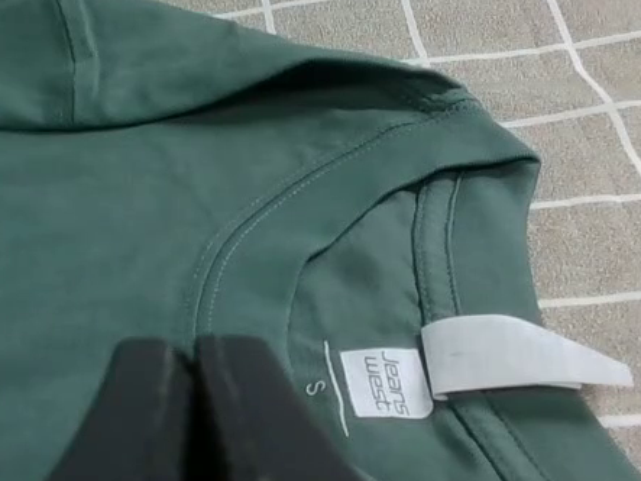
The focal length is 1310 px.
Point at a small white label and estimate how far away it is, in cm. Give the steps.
Pixel: (388, 390)
Edge pixels: (348, 387), (426, 381)
Span in the image = sqrt((426 - 348)^2 + (387 - 381)^2) = 78 px
Real span ≈ 1.9 cm
Distance from the camera = focal length * real span / span in the image = 1310 * 1.9 / 78 = 31.9 cm
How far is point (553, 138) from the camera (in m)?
0.40
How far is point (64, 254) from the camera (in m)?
0.37
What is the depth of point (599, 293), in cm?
34.3
